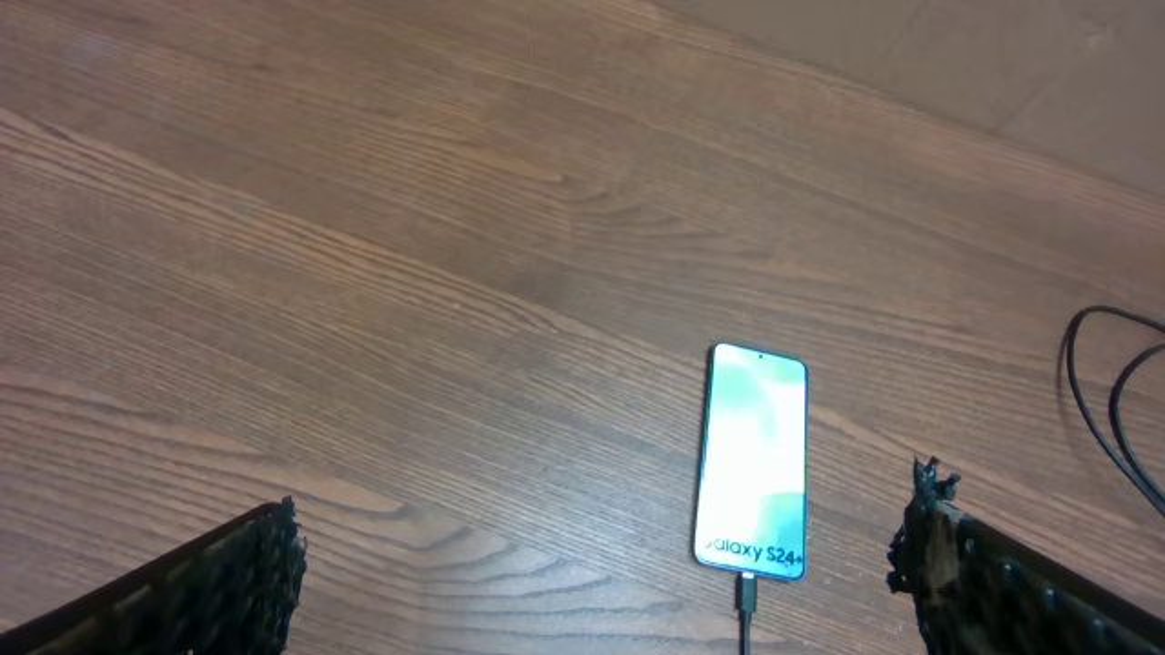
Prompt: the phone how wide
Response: 74 millimetres

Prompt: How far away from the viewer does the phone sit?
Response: 389 millimetres

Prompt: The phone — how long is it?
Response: 155 millimetres

